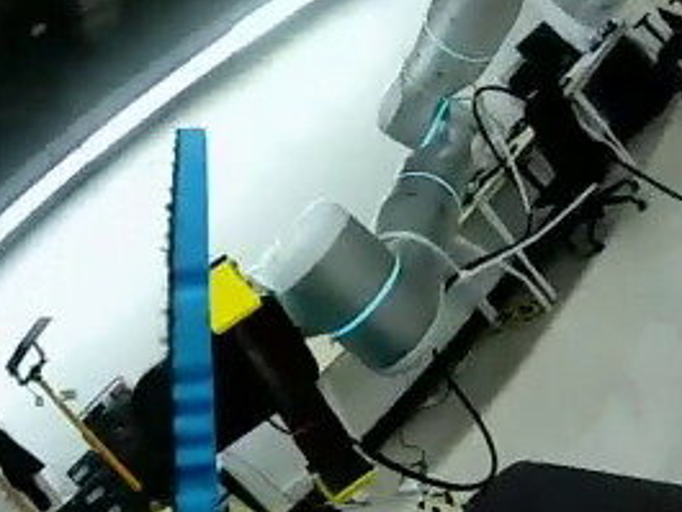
the spot at (392, 19) range from camera = 3.96 m
estimated depth of the spot at (353, 333) = 0.47 m
the spot at (518, 392) → the spot at (343, 3) length = 3.00 m
estimated depth of the spot at (559, 196) = 3.27 m
the spot at (343, 3) depth = 3.86 m
depth to the spot at (37, 446) = 2.63 m
the spot at (603, 232) distance from lens = 3.16 m
